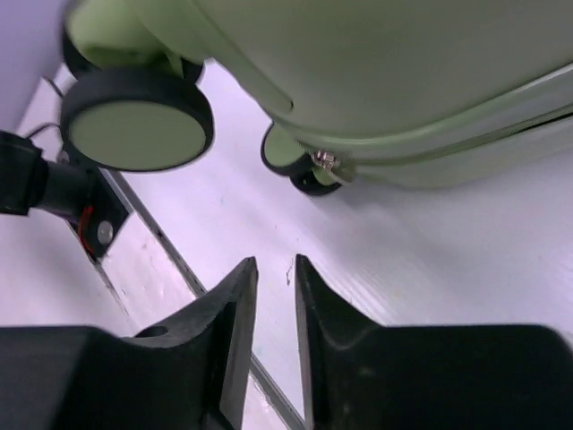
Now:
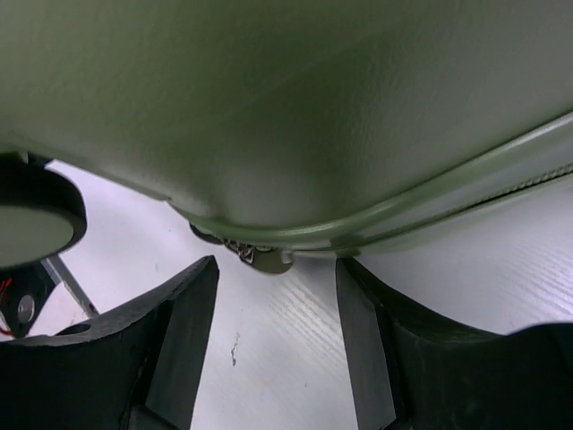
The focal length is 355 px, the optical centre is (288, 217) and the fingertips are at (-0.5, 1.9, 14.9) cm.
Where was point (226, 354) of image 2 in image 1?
[282, 274]
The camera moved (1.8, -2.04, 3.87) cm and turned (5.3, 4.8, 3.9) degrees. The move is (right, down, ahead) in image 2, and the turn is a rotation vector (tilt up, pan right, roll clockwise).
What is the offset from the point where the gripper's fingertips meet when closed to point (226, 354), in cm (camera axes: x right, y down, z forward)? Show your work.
In image 1: (282, 274)
Lens distortion: small
Corrected for the turn = (282, 274) rotated by (-5.3, -4.8, -3.9) degrees = (257, 310)
Disparity in y = 310 - 354 = -44 px
Pixels from centre = 310 - 217 = 93 px
Depth = (focal length * move down - pixels from centre * move ahead) / disparity = (355 * (-2.04) - 93 * 3.87) / (-44) = (-724.2 - 359.91) / (-44) = -1084.11 / (-44) = 24.6 cm
Right of the camera = (x - centre x) * depth / focal length = (226 - 288) * 24.6 / 355 = -4.3 cm
Down from the camera = (y - centre y) * depth / focal length = (354 - 217) * 24.6 / 355 = 9.5 cm
From the fingertips = (right, down, depth) - fingertips = (-4.3, 9.5, 24.6) - (-0.5, 1.9, 14.9) = (-3.8, 7.6, 9.7) cm
Between the fingers? no
